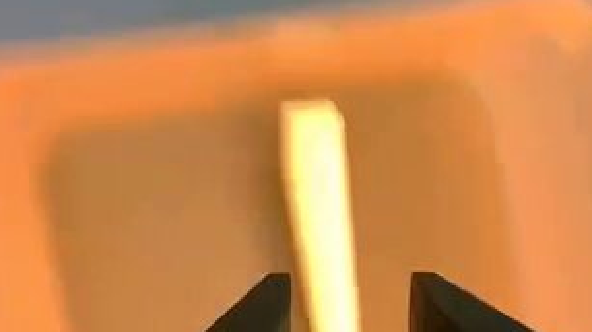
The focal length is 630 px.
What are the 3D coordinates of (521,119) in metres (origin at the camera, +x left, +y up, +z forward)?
(-0.087, 0.018, 0.244)

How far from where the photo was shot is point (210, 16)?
0.230m

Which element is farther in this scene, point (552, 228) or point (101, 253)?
point (552, 228)

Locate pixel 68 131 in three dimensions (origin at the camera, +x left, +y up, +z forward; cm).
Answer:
(7.8, 1.2, 21.8)

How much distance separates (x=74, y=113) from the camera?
8.61 inches

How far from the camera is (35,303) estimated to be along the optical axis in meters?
0.211

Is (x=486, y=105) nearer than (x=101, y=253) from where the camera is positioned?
No

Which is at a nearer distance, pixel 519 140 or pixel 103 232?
pixel 103 232

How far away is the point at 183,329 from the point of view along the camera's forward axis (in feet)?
0.715

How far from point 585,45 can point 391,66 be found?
8.1 cm

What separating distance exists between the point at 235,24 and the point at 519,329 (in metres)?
0.173

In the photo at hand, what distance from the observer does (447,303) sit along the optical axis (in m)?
0.090

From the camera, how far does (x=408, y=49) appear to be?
0.788ft

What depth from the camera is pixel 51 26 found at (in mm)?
220

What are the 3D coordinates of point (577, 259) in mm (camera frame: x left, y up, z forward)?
(-110, -36, 242)

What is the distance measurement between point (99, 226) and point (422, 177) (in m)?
0.118

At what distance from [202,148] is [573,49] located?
0.150 metres

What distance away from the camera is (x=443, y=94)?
0.788 feet

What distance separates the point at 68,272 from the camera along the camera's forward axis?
0.700 ft

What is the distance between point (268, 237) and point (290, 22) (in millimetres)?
79

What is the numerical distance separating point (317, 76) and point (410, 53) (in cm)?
3.7
